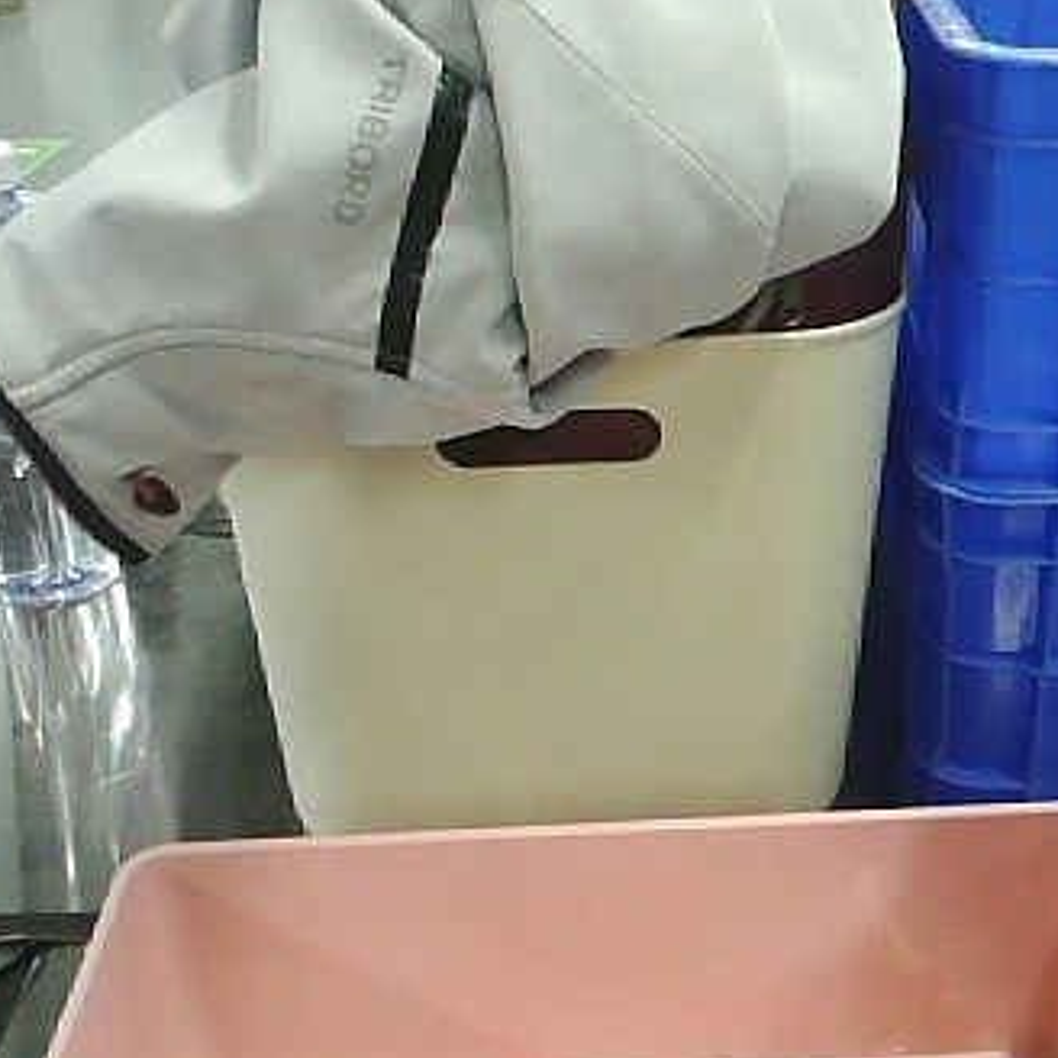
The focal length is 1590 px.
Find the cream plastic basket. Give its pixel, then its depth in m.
(688, 627), 0.586 m
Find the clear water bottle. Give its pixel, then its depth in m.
(66, 633), 0.806 m
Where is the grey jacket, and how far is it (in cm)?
(501, 53), 41.0 cm
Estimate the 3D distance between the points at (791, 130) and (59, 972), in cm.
41.3
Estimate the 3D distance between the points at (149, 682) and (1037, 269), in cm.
47.3
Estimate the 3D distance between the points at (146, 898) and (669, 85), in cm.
29.8
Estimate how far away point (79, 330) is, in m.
0.437
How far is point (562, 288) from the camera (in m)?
0.430
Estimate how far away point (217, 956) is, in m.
0.517
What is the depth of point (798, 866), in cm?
51.7
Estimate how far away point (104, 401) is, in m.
0.440
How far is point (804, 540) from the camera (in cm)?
57.4
